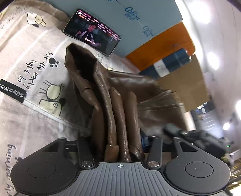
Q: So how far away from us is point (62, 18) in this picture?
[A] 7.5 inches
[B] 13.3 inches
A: [A] 7.5 inches
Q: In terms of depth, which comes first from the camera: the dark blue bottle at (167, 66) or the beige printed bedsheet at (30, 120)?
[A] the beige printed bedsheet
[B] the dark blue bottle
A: [A] the beige printed bedsheet
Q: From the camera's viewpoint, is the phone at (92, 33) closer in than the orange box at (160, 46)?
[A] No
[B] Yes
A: [B] Yes
